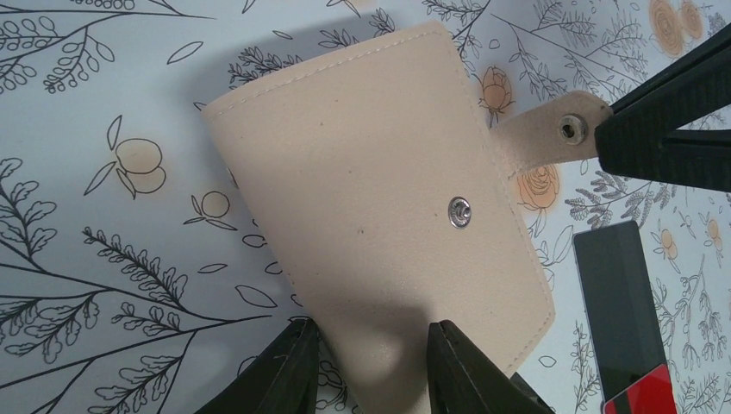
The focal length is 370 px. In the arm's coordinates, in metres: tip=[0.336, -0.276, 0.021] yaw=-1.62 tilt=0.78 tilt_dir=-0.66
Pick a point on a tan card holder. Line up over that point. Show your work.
Tan card holder: pixel (353, 138)
Spot straight below the gripper: (374, 340)
Error right in the image ≈ -0.010 m
Error up in the image ≈ 0.050 m
Image right, in the arm's axes = (cos(yaw), sin(yaw)) = (cos(-1.62), sin(-1.62)) = (-0.049, -0.999)
Image up, in the arm's axes = (-sin(yaw), cos(yaw)) = (0.999, -0.049)
Move = error right · image right + error up · image up = -0.010 · (-0.049, -0.999) + 0.050 · (0.999, -0.049) = (0.050, 0.008) m
New position = tip + move = (0.336, -0.276) + (0.050, 0.008) = (0.386, -0.268) m
Length of the move = √(0.050² + 0.008²) = 0.051 m
Lined up already (within 0.02 m)? 0.051 ≥ 0.02, so no
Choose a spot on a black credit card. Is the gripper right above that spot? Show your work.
Black credit card: pixel (608, 247)
Spot straight below the gripper: (374, 340)
Error right in the image ≈ 0.131 m
Error up in the image ≈ 0.026 m
Image right, in the arm's axes = (cos(yaw), sin(yaw)) = (cos(-1.62), sin(-1.62)) = (-0.049, -0.999)
Image up, in the arm's axes = (-sin(yaw), cos(yaw)) = (0.999, -0.049)
Move = error right · image right + error up · image up = 0.131 · (-0.049, -0.999) + 0.026 · (0.999, -0.049) = (0.020, -0.132) m
New position = tip + move = (0.336, -0.276) + (0.020, -0.132) = (0.356, -0.408) m
Length of the move = √(0.020² + (-0.132)²) = 0.134 m
Lined up (within 0.02 m)? 0.134 ≥ 0.02, so no
